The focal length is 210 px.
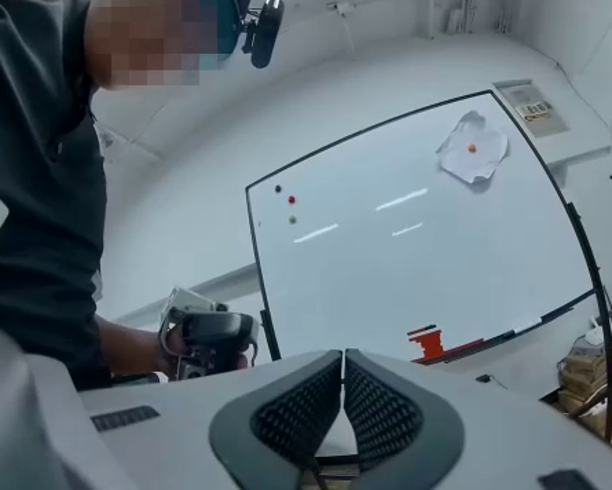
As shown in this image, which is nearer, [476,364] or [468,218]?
[468,218]

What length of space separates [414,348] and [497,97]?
1.063 meters

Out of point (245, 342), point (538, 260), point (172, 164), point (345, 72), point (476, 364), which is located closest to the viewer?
point (245, 342)

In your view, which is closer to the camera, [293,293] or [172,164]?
[293,293]

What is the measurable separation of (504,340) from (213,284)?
166.3cm

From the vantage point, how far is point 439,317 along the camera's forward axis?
54.8 cm

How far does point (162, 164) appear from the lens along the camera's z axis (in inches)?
83.51

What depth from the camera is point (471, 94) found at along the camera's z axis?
600mm

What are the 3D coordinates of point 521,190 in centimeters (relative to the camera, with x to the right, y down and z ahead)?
(72.8, -20.3, 47.8)

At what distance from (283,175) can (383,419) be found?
0.928 m

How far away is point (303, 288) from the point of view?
774 mm

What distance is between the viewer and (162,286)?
5.539ft

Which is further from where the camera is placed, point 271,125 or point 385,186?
point 271,125

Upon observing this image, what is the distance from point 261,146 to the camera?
1528 millimetres

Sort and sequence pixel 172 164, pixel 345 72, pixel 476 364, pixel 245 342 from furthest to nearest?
pixel 172 164 → pixel 345 72 → pixel 476 364 → pixel 245 342

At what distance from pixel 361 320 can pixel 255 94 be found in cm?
209.3

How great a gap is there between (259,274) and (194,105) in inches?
74.59

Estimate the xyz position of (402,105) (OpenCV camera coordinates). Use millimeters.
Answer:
(605, -953, 1161)

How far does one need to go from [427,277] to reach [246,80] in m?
2.137

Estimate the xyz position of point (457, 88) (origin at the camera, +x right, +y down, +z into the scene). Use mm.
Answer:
(989, -1118, 1024)

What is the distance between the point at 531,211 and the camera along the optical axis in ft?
1.492

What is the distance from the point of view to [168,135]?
1.921 m

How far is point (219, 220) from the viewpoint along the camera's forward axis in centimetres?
153.4
